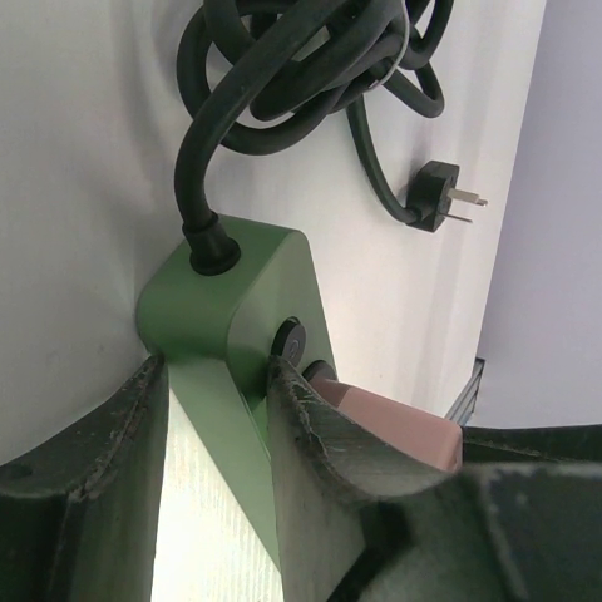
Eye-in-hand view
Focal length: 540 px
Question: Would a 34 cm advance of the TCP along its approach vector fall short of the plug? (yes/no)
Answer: no

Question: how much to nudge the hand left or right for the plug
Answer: 11.8 cm right

